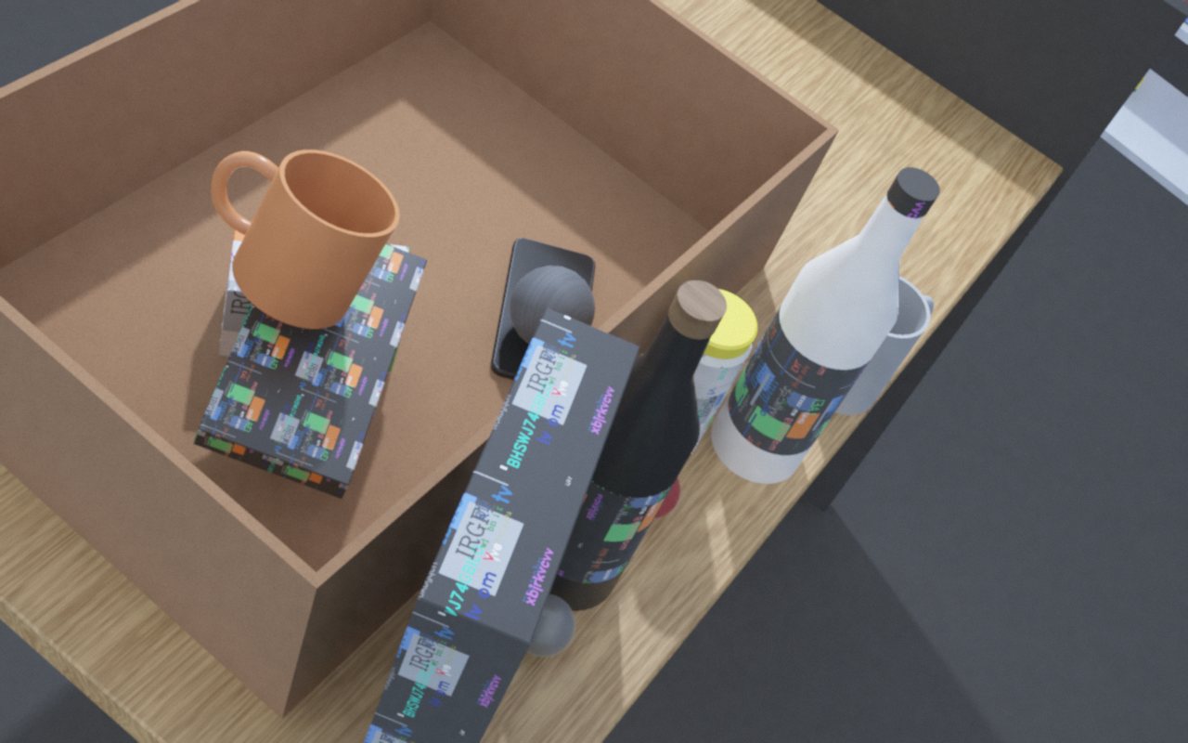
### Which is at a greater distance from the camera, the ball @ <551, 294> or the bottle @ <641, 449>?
ball

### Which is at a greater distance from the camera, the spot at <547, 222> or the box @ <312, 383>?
spot at <547, 222>

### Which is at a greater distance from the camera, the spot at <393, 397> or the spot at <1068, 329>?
spot at <1068, 329>

